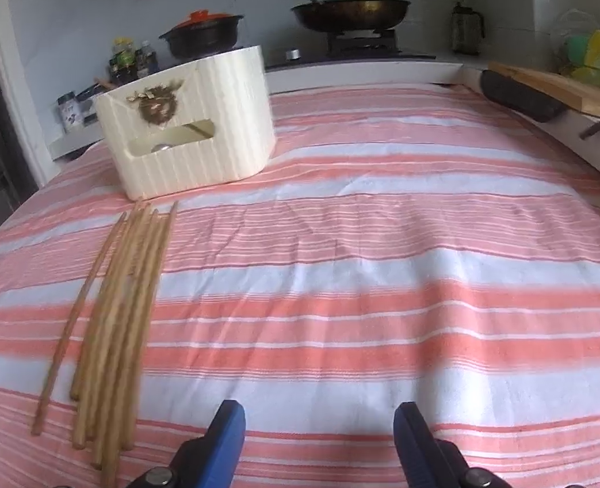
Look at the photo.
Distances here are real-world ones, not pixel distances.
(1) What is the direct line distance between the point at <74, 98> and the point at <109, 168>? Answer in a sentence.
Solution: The distance from the point at <74, 98> to the point at <109, 168> is 52.6 cm.
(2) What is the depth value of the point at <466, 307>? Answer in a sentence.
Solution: From the lens, the point at <466, 307> is about 15.5 cm away.
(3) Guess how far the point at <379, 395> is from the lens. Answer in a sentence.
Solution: The camera depth at the point at <379, 395> is 13.0 cm.
